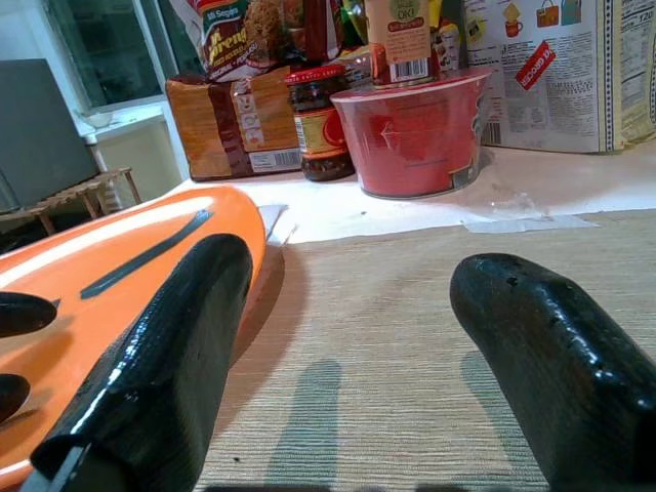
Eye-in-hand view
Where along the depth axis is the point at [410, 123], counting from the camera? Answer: 0.302 metres
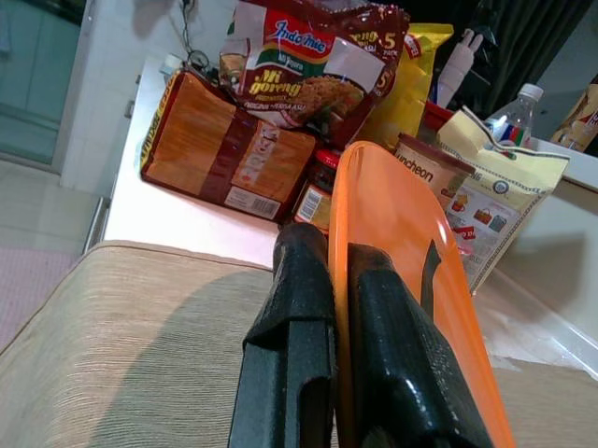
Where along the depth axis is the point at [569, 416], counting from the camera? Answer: 0.354 metres
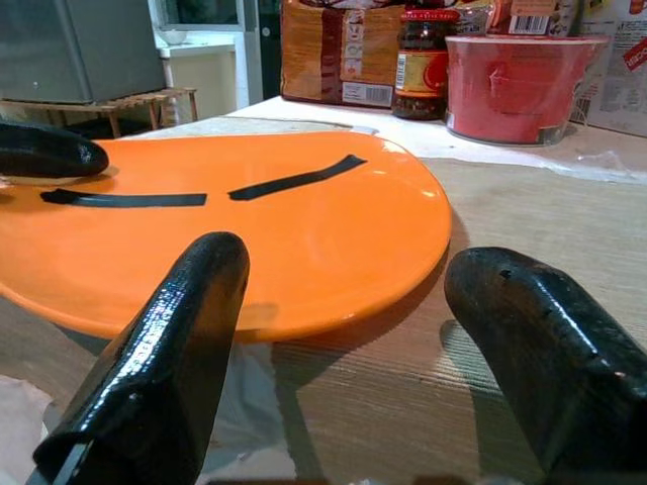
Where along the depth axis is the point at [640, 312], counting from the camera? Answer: 0.140 metres
